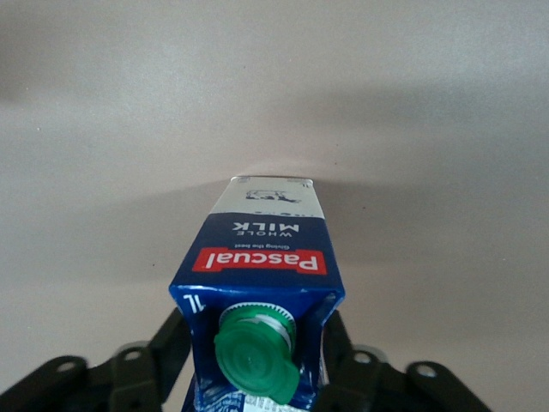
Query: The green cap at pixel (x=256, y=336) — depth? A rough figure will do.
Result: 0.12 m.
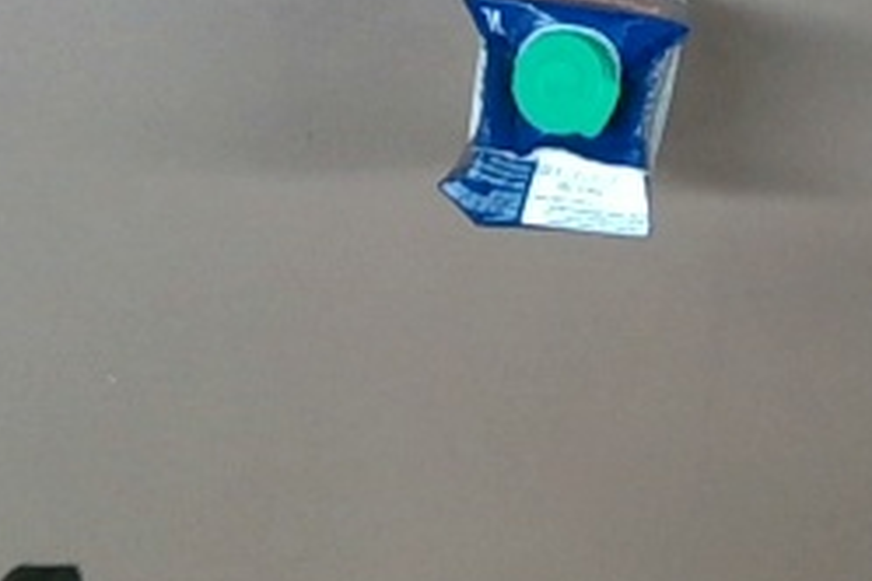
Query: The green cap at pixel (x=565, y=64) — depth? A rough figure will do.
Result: 0.40 m.
